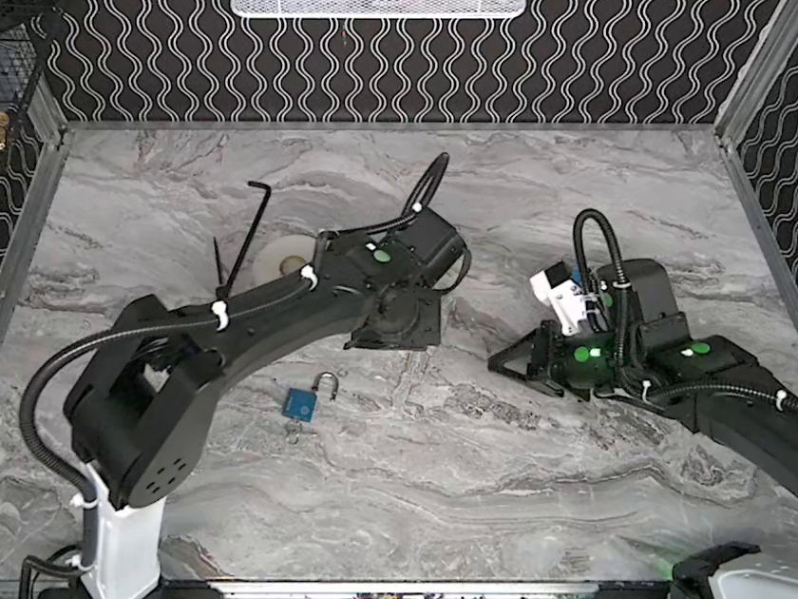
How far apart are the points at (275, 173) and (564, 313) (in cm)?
55.0
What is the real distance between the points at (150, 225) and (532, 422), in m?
0.629
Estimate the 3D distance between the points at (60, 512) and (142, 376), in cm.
40.9
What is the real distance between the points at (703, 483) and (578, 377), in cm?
27.5
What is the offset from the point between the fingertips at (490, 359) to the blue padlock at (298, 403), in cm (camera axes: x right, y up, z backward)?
-23.1, -7.3, -7.7
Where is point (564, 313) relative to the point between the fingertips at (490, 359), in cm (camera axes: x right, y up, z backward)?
7.1, 6.3, 5.4
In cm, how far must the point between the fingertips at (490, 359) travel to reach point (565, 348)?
11.2
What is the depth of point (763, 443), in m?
0.545
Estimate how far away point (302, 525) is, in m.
0.827
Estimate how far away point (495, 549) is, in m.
0.808
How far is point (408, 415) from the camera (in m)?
0.910
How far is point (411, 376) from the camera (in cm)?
94.1
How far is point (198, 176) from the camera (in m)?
1.152
